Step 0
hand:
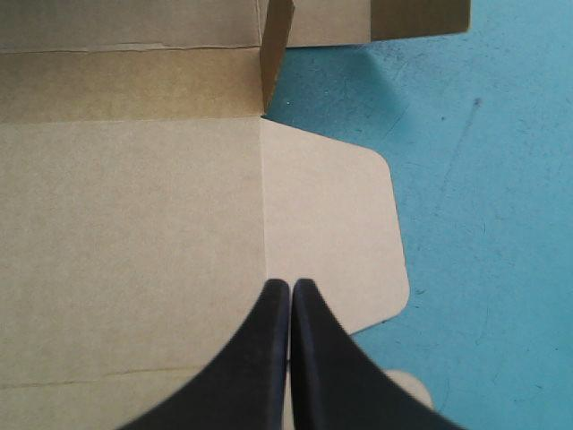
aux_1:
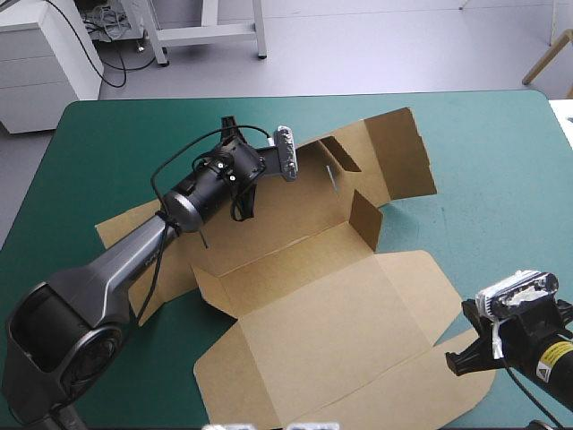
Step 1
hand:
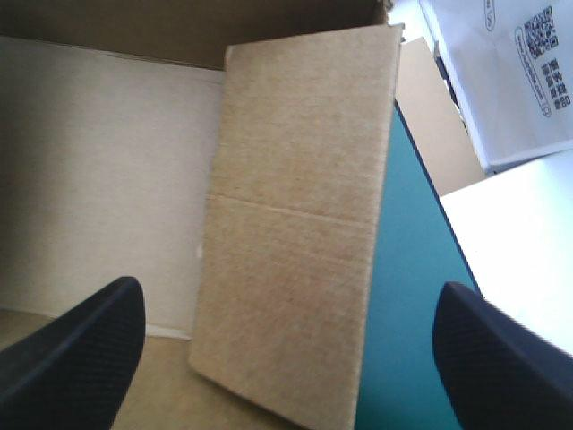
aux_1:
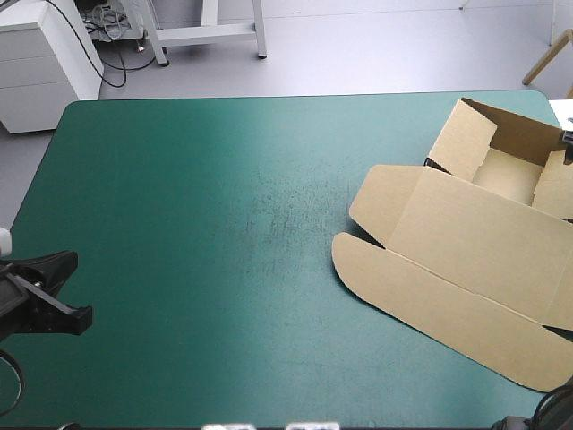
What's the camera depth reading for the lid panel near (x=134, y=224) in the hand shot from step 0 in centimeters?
The camera is 30.8cm from the lid panel near (x=134, y=224) in the hand shot from step 0.
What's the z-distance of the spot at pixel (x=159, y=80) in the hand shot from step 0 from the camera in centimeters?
It's 36.6cm away.
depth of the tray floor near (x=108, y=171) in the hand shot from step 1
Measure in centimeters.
That's 29.8cm.
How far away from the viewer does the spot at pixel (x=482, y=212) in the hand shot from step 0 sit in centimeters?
It's 33.7cm away.
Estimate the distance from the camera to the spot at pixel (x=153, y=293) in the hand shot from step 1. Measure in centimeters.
Around 29.2cm.
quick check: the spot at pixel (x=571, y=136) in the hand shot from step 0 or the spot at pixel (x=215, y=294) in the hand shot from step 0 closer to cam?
The closer one is the spot at pixel (x=215, y=294) in the hand shot from step 0.
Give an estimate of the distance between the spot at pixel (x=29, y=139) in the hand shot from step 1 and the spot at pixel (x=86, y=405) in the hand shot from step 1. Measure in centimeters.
About 26.0cm apart.
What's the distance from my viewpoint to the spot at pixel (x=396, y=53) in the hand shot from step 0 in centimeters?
The spot at pixel (x=396, y=53) in the hand shot from step 0 sits about 41.4cm away.
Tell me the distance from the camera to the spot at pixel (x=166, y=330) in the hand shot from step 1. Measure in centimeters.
Depth: 28.9cm.
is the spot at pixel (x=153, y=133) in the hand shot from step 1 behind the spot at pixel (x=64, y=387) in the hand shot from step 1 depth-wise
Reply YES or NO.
YES
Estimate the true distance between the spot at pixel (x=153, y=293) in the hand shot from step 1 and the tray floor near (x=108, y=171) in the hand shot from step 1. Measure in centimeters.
Estimated: 8.6cm.
